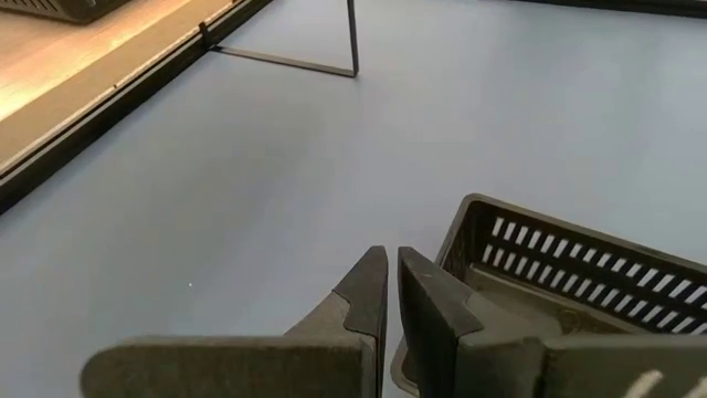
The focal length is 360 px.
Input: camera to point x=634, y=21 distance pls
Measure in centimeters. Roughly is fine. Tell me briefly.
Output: Relative to the camera, point x=634, y=21 sits at a depth of 42 cm.
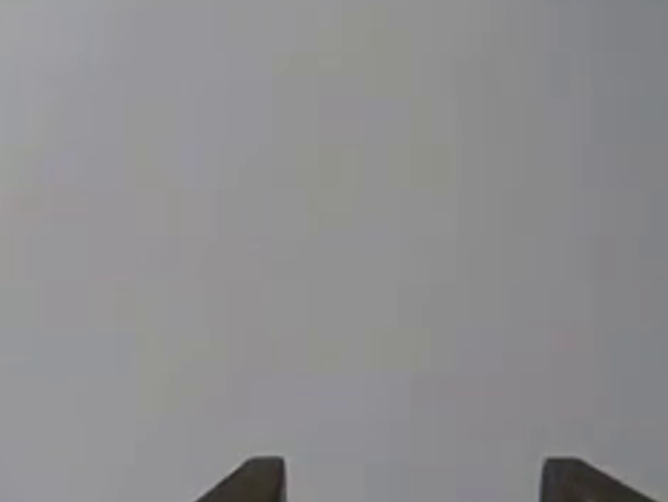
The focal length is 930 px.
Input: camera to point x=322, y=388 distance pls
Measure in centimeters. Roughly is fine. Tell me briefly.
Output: Relative to the camera, point x=322, y=388 sits at a depth of 17 cm.
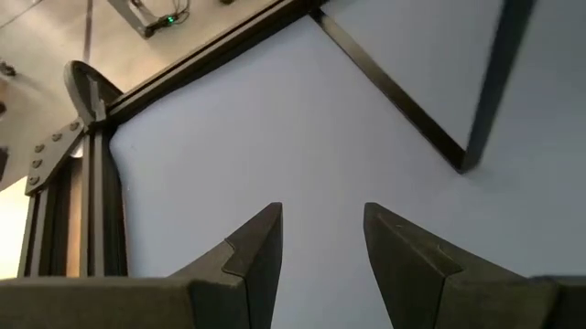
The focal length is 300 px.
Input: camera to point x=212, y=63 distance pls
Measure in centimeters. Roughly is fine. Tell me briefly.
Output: Relative to the camera, point x=212, y=63 sits at a depth of 28 cm.
